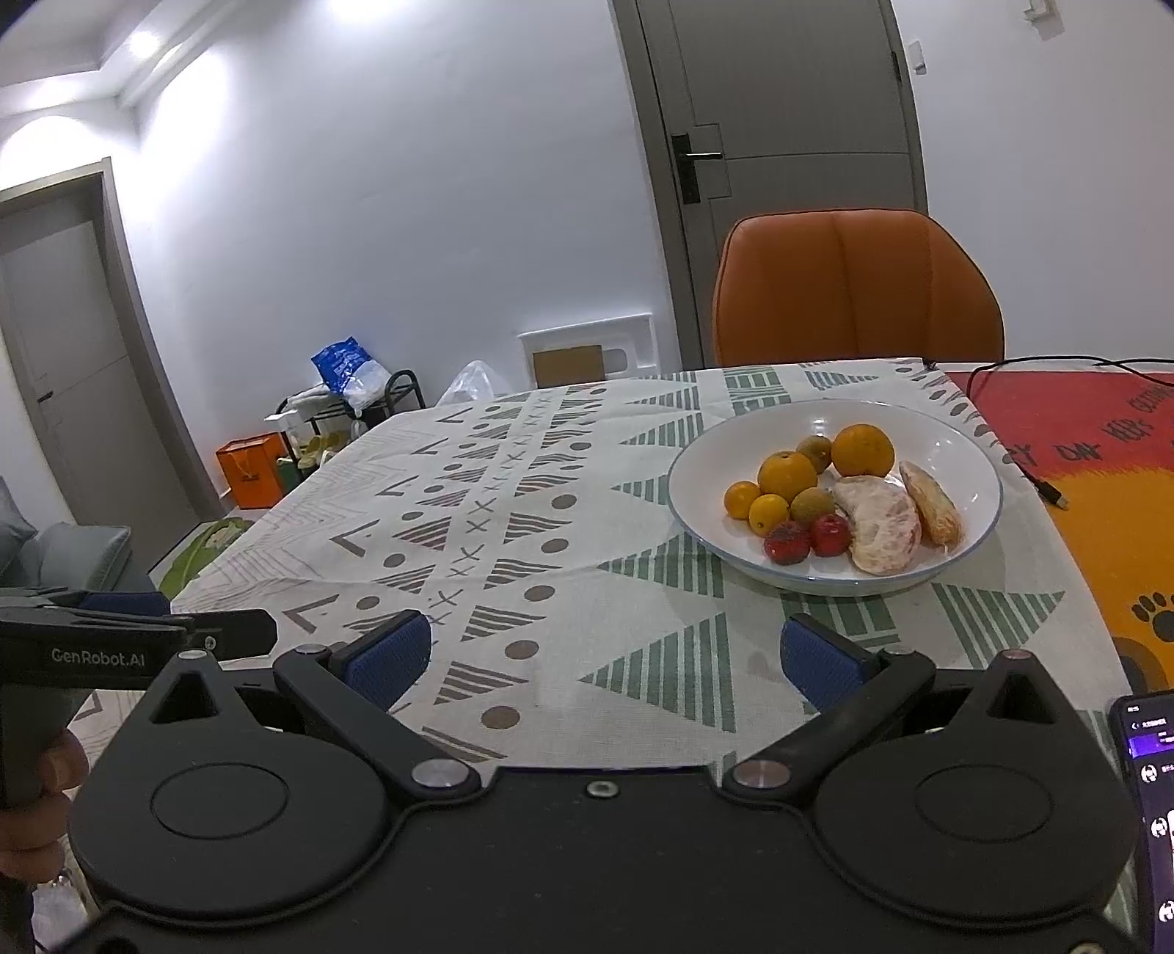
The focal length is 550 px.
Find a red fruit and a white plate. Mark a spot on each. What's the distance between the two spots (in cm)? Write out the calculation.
Red fruit: pixel (789, 544), depth ≈ 28.6 cm
White plate: pixel (731, 452), depth ≈ 37.8 cm
Offset across the image ≈ 5.7 cm
Depth offset = 37.8 - 28.6 = 9.2 cm
Distance = sqrt(offset across the image^2 + depth offset^2) = sqrt(5.7^2 + 9.2^2) = 10.8 cm
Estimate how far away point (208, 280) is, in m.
1.955
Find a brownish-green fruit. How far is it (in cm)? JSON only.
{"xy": [813, 505], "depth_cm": 30.3}
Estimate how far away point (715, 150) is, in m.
1.448
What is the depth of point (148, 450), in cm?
204.8
